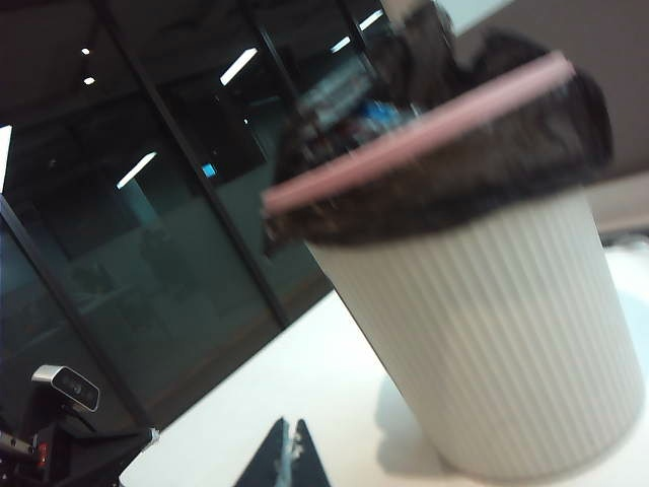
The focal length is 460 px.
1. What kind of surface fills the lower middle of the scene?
A smooth white surface
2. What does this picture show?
A tilted view of a ribbed white bin with a dark plastic liner and a pink rim band, standing on a white surface near dark glass panels, with a small camera device at the lower left.
3. Which one is farther, camera-wise: the point at (29, 215) or the point at (284, 454)?
The point at (29, 215).
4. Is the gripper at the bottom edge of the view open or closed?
The gripper looks closed, with its dark tips close together.
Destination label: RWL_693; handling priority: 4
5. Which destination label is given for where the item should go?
RWL_693
6. I want to know how far the trash can at (496, 334) is from the camera.
29 centimeters.
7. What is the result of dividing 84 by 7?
12
